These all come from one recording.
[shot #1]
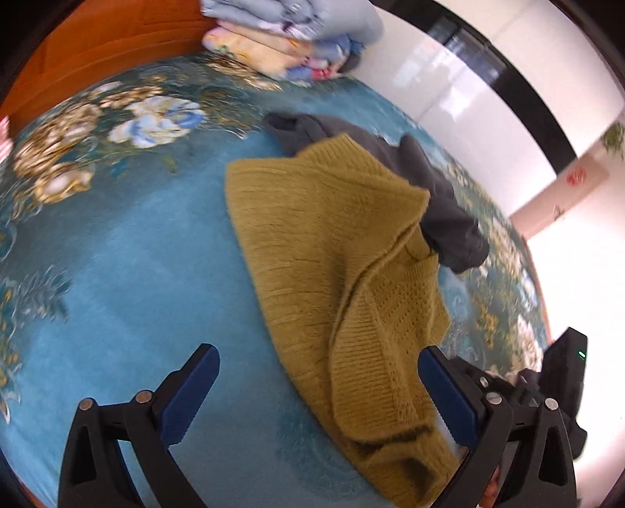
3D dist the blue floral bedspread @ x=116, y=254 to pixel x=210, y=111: 35.5 cm.
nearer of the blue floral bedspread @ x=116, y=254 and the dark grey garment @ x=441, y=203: The blue floral bedspread.
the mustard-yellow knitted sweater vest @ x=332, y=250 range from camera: 27.4 cm.
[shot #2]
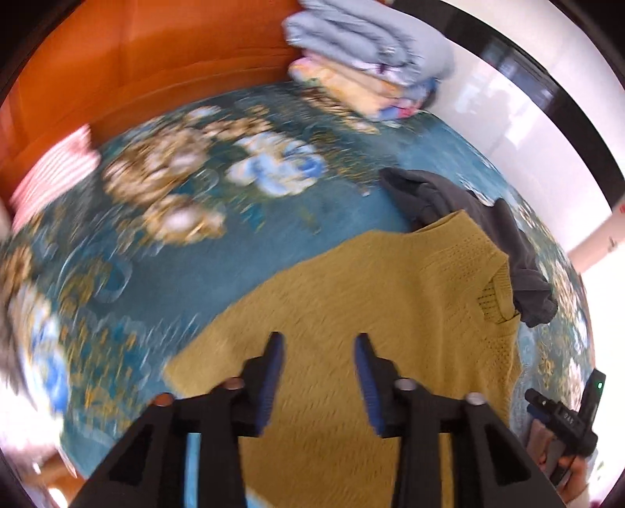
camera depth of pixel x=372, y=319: 28.9 cm.
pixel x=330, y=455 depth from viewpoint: 20.3 cm.
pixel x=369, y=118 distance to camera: 65.2 cm.
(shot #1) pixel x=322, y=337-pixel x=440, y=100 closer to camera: Pixel x=322, y=337.
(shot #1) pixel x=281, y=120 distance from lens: 38.2 cm.
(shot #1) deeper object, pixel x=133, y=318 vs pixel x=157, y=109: Pixel x=157, y=109.
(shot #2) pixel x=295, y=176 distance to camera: 41.0 cm.
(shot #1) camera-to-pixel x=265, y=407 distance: 20.4 cm.
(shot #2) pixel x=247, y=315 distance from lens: 24.6 cm.
